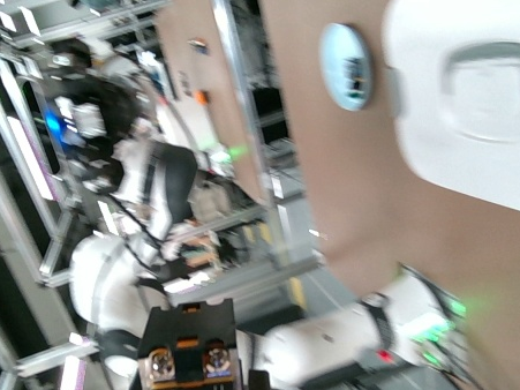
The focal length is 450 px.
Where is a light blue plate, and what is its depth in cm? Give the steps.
Position in the image: (344, 52)
Opposite edges: (343, 25), (348, 110)
Size in the image = sqrt((348 - 343)^2 + (110 - 25)^2) = 85 px
Real size ≈ 18.4 cm
Depth = focal length * real size / size in the image = 450 * 18.4 / 85 = 97.4 cm
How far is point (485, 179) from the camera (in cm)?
48.4
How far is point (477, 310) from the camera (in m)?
0.832
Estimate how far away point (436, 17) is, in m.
0.461
